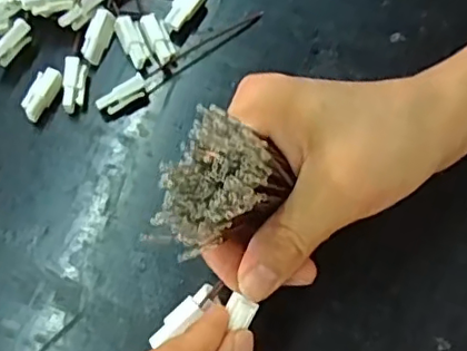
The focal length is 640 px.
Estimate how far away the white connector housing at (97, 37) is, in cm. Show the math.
Endpoints: (109, 10), (87, 64)
True size ~ 2.8 cm
Size in pixels = sqrt((109 - 87)**2 + (64 - 10)**2) = 58 px
Depth = focal length * true size / size in pixels = 640 * 2.8 / 58 = 30.9 cm
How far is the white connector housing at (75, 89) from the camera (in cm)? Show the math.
Endpoints: (77, 57), (73, 114)
True size ~ 2.8 cm
Size in pixels = sqrt((77 - 73)**2 + (114 - 57)**2) = 57 px
Depth = focal length * true size / size in pixels = 640 * 2.8 / 57 = 31.4 cm
